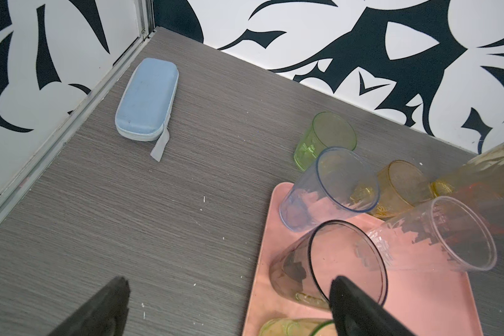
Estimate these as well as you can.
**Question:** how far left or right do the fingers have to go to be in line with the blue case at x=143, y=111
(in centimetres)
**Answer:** left: 14.0

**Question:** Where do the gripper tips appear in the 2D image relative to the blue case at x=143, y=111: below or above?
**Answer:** below

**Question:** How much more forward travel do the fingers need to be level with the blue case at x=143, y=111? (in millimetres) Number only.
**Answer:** 305

